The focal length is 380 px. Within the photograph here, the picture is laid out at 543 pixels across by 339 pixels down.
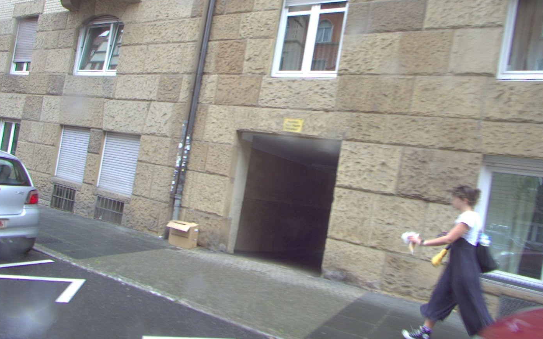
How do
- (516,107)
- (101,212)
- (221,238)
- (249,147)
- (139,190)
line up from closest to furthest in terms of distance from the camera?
(516,107)
(221,238)
(249,147)
(139,190)
(101,212)

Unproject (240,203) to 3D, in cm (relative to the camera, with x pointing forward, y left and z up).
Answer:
(806, 66, -70)

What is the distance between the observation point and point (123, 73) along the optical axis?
9479mm

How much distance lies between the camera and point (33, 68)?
1145 centimetres

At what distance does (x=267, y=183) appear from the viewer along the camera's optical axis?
10.2m

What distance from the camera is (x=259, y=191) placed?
9846 mm

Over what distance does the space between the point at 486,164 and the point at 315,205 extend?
783 cm

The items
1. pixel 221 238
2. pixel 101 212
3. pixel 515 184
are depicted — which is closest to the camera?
pixel 515 184

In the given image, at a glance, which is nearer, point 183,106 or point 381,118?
point 381,118

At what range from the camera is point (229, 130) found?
7.69 metres

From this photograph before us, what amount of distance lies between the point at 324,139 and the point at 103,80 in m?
6.26

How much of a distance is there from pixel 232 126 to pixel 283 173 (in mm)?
3582

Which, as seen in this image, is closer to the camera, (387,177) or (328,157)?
(387,177)

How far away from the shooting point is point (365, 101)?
253 inches

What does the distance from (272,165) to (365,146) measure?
4.23 meters

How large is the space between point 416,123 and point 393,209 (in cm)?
133

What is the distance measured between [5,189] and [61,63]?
6.94 m

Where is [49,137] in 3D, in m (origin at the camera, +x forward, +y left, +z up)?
(10.69, 6.29, 0.87)

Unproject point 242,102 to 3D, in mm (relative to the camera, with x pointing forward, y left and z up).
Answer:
(7620, 577, 1266)

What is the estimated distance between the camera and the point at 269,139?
8.34m

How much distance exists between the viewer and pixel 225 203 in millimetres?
7574

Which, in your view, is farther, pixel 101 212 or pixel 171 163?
pixel 101 212

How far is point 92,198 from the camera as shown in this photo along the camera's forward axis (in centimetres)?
951
